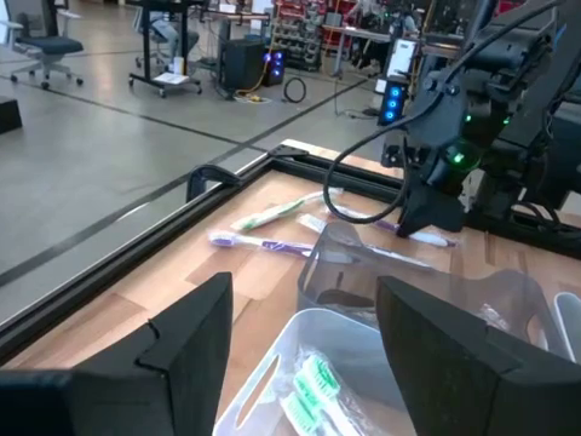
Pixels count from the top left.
Not the pixel distance, the real one: how far is the surface at (185, 417) from the surface at (92, 73)? -> About 5.27 m.
i need the depth for the surface at (235, 319) -> About 0.37 m.
Estimate how far the surface at (49, 245) lies from the surface at (235, 319) in the physical scene. -> About 1.78 m.
Compute the depth of the surface at (92, 73) in camera coordinates. -> About 4.47 m.
What depth would a depth sensor at the camera report for the surface at (185, 417)? -> About 0.07 m.
